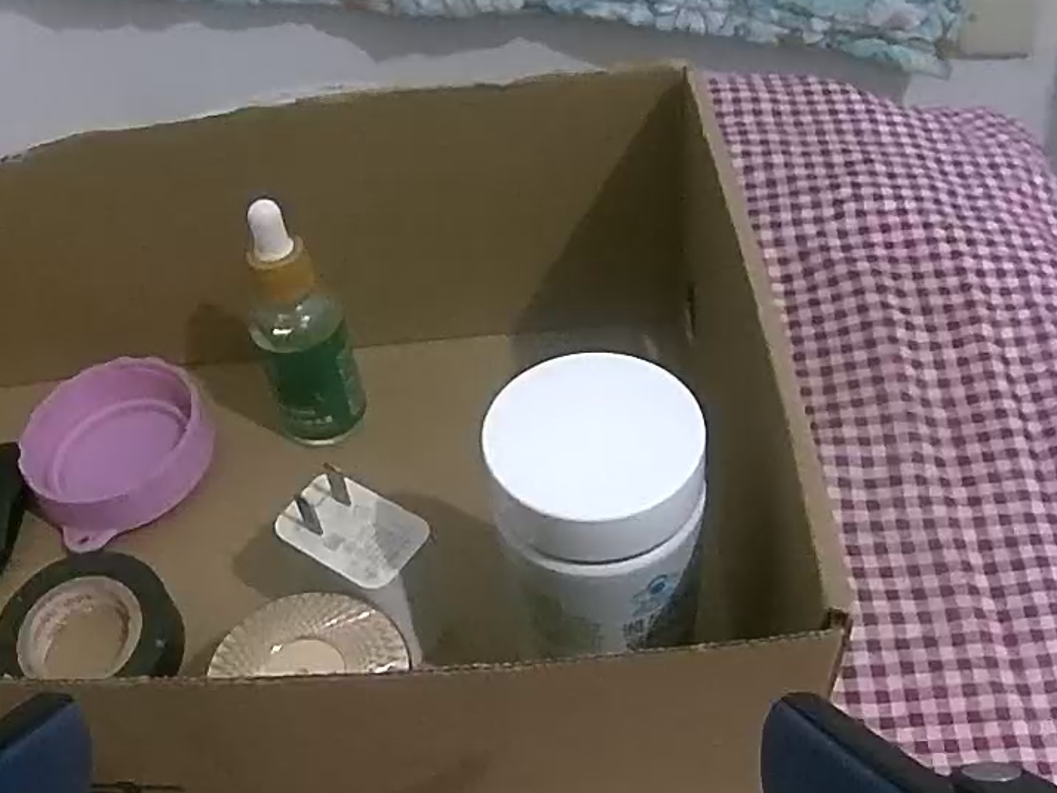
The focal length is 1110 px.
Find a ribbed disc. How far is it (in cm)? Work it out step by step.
Location: (307, 641)
Endpoints: (222, 638), (400, 630)
Span in pixels = sqrt((400 - 222)^2 + (638 - 630)^2) = 178 px
Physical span ≈ 5.0 cm
Depth = focal length * physical span / span in pixels = 1110 * 5.0 / 178 = 31.2 cm
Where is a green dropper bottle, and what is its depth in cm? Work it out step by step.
Location: (301, 365)
Endpoints: (249, 338), (339, 302)
Span in pixels = sqrt((339 - 249)^2 + (338 - 302)^2) = 97 px
Physical span ≈ 3.2 cm
Depth = focal length * physical span / span in pixels = 1110 * 3.2 / 97 = 36.6 cm
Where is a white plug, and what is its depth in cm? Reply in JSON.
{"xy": [350, 529], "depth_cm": 31.5}
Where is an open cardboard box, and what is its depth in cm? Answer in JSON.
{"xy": [291, 767], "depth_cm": 24.7}
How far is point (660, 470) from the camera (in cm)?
23.6
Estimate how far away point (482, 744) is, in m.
0.235
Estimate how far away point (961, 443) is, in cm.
35.9
